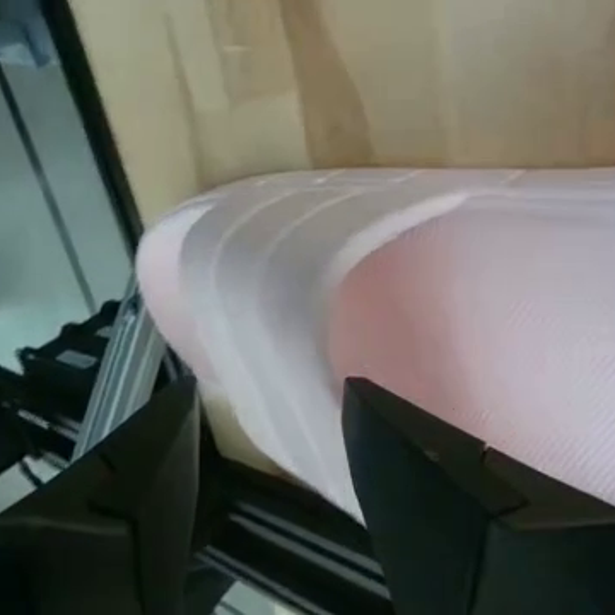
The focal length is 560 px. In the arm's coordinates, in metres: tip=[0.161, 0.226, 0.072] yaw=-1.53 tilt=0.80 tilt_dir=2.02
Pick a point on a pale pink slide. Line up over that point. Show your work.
Pale pink slide: at (542, 308)
Going straight down, the gripper lands at: (454, 254)
Error right in the picture ≈ 0.025 m
Error up in the picture ≈ -0.007 m
Picture right, in the arm's axes = (cos(yaw), sin(yaw)) = (cos(-1.53), sin(-1.53)) = (0.041, -0.999)
Picture up, in the arm's axes = (-sin(yaw), cos(yaw)) = (0.999, 0.041)
Move = error right · picture right + error up · picture up = 0.025 · (0.041, -0.999) + (-0.007) · (0.999, 0.041) = (-0.006, -0.025) m
Goal = tip + move = (0.161, 0.226) + (-0.006, -0.025) = (0.155, 0.201) m
Length of the move = √((-0.006)² + (-0.025)²) = 0.026 m
Lined up before the move (within 0.02 m)? 0.026 ≥ 0.02, so no
